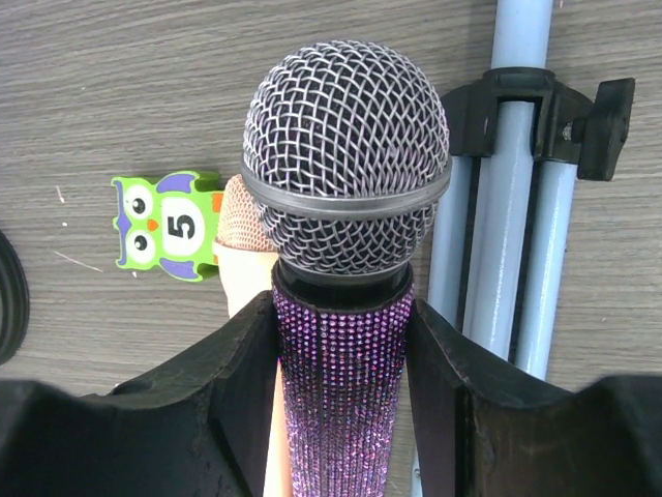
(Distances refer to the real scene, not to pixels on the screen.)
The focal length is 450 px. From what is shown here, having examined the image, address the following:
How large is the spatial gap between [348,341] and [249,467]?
0.119 feet

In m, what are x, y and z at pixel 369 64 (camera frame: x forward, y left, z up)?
(0.088, -0.008, 0.036)

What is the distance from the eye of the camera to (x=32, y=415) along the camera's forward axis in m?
0.037

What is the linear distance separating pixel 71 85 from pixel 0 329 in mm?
153

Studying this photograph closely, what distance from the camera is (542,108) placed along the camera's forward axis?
0.450ft

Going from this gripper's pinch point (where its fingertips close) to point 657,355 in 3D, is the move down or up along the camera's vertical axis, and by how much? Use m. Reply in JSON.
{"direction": "down", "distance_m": 0.025}

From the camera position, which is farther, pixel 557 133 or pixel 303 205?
pixel 557 133

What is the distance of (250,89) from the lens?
22.1cm

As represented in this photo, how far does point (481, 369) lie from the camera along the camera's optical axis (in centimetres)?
8.4

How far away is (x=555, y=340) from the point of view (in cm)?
18.9

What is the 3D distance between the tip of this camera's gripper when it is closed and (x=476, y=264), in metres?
0.053

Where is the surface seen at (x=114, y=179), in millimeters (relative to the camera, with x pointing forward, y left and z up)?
(232, 109, 35)

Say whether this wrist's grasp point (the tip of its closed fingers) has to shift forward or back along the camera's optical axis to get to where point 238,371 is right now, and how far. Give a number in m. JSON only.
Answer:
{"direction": "back", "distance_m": 0.062}

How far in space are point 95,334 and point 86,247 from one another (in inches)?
2.07

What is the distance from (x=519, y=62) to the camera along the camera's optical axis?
0.495ft

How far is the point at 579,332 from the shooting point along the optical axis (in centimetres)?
18.5

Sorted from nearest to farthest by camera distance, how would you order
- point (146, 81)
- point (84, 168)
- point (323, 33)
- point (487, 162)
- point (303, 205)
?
point (303, 205), point (487, 162), point (323, 33), point (146, 81), point (84, 168)

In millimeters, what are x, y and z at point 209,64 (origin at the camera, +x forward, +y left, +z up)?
(227, 60, 92)

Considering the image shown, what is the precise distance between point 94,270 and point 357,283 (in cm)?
21.7

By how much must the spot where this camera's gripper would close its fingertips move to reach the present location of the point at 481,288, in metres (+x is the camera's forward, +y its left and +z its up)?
(0.013, -0.051, 0.005)

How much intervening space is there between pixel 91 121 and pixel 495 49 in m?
0.215

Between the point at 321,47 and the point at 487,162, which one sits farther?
the point at 487,162

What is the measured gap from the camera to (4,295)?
10.93 inches

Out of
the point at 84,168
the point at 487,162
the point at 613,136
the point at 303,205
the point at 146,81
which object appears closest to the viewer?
the point at 303,205

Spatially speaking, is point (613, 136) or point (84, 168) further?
point (84, 168)

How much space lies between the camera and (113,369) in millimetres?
274
